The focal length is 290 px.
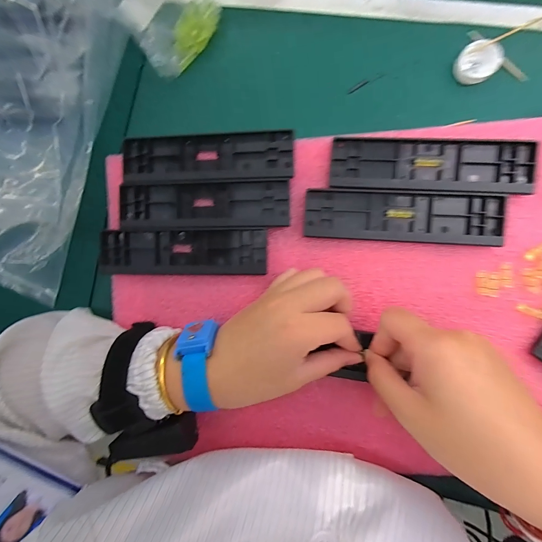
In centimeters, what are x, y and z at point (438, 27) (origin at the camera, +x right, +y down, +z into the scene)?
(15.0, -22.0, 26.5)

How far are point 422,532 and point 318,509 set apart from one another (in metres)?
0.067

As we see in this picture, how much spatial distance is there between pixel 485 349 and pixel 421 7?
0.300m

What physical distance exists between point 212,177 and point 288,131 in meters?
0.078

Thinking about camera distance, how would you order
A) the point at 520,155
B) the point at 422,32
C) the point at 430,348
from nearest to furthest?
the point at 430,348 < the point at 520,155 < the point at 422,32

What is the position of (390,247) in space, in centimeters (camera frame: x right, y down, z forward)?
(10.2, -2.1, 25.5)

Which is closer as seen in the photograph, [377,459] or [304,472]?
[304,472]

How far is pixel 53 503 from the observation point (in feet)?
0.682

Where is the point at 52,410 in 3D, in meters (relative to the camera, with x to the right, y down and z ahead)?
(-0.163, 0.104, 0.213)

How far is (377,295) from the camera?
0.845 feet

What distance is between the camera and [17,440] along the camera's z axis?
22.3 centimetres

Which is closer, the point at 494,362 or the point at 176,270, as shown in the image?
the point at 494,362

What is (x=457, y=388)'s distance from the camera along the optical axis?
175 millimetres

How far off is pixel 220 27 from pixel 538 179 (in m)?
0.316

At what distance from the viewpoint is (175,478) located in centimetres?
21.5

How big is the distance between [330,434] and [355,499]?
5.9 centimetres

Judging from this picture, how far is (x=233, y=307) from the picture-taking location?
271mm

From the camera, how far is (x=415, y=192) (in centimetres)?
24.9

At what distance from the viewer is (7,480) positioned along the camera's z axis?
20.6 cm

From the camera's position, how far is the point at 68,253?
29.7 centimetres

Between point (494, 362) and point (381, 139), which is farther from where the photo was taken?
point (381, 139)

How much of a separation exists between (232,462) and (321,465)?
67mm

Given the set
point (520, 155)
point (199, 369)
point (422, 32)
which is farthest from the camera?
point (422, 32)
